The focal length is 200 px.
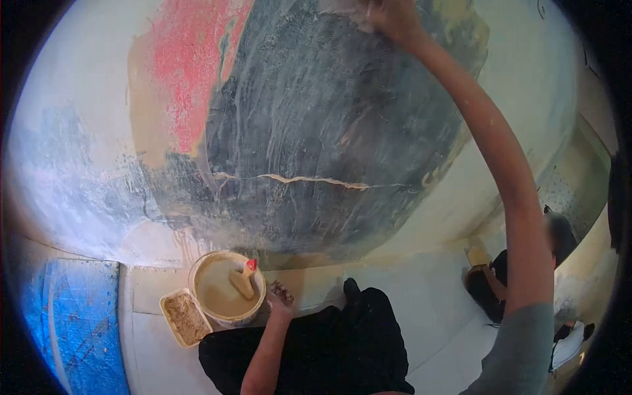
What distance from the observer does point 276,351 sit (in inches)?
14.17

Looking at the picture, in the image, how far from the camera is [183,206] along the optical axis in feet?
1.224

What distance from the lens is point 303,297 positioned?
675 mm

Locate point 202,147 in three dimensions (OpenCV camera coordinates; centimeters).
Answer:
(-18.7, -9.2, 29.8)

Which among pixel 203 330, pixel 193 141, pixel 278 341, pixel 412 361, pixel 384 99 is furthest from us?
pixel 412 361

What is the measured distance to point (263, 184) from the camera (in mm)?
397

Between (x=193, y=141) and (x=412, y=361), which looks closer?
(x=193, y=141)

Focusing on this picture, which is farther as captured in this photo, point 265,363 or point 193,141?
point 265,363

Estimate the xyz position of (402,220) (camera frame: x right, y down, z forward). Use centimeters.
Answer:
(30.8, 6.4, 65.4)

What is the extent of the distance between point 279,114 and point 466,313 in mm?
1129

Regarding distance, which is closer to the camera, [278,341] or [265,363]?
[265,363]

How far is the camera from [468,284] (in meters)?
0.820

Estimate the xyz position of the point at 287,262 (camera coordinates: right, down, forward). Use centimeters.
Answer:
(-8.8, 20.6, 66.8)

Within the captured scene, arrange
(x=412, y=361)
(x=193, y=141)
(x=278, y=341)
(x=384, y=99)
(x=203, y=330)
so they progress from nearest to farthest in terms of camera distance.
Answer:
(x=193, y=141) → (x=384, y=99) → (x=278, y=341) → (x=203, y=330) → (x=412, y=361)

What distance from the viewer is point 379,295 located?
1.807 feet

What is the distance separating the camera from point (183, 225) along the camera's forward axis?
1.374 ft

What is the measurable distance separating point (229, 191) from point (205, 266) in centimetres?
22.7

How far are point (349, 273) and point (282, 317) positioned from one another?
401 millimetres

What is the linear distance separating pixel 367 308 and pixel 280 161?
48.2cm

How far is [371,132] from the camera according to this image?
1.194 ft

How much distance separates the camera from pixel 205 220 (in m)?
0.425

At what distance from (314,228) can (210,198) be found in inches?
11.30

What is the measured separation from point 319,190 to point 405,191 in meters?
0.263
